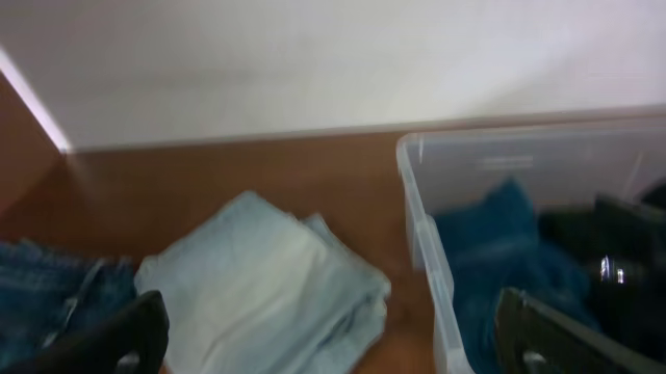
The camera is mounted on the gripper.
Compared with the jaws, the blue garment @ (501, 258) is off to the right.
To grasp the denim @ (274, 295), the jaws have to slide left.
The blue garment @ (501, 258) is at a depth of 0.323 meters.
